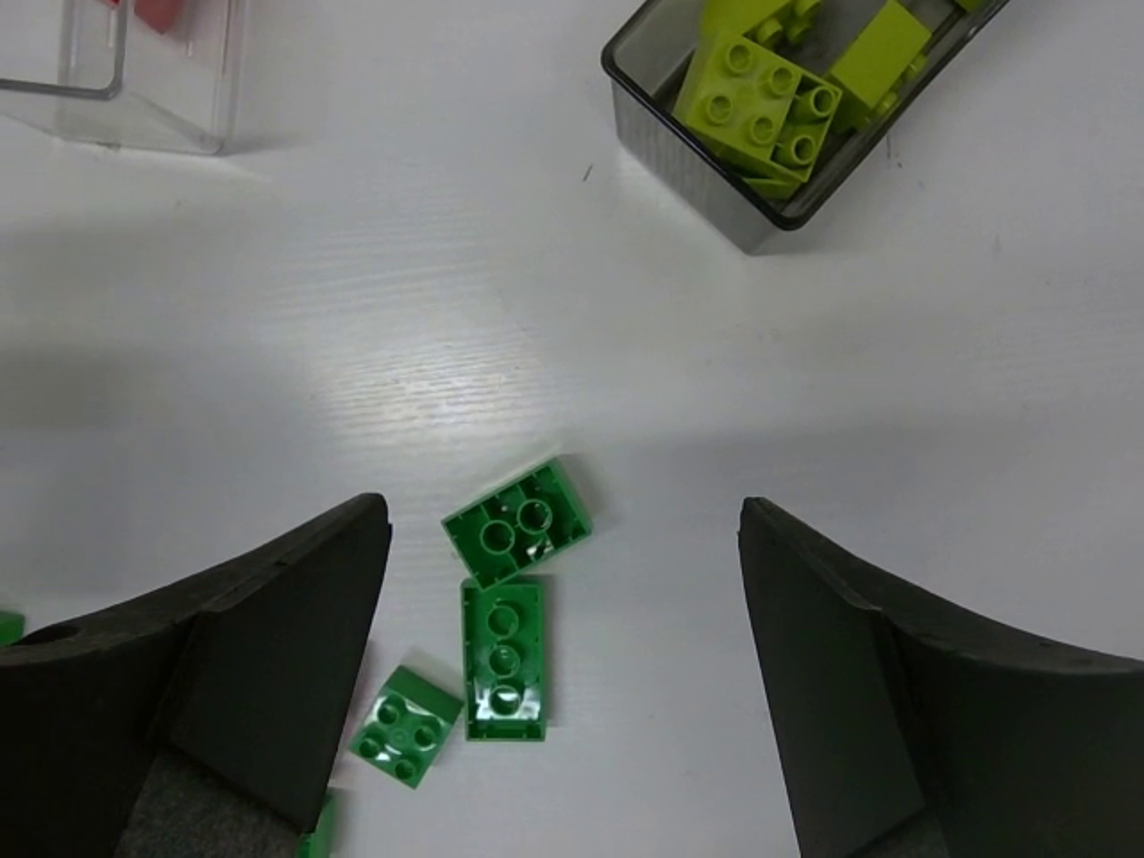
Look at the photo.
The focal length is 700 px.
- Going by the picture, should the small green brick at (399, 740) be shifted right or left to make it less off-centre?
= right
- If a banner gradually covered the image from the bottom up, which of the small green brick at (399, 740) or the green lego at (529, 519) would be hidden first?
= the small green brick
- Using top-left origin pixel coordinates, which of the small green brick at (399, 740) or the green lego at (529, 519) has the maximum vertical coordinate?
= the small green brick
